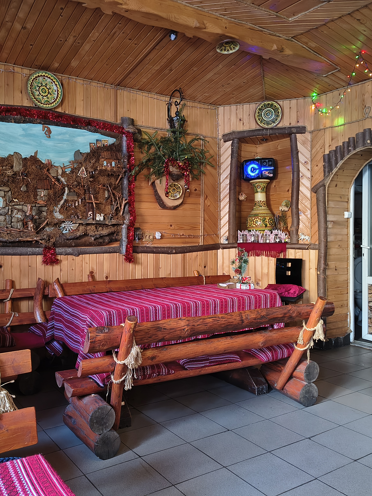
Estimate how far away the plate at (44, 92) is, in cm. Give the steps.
Edge pixels: (44, 70), (44, 108)
Actual size ≈ 31.8 cm
Apparent size = 108 − 70 = 38 px
Focal length ≈ 460 px
Depth = focal length × actual size / apparent size = 460 × 31.8 / 38 = 384.9 cm
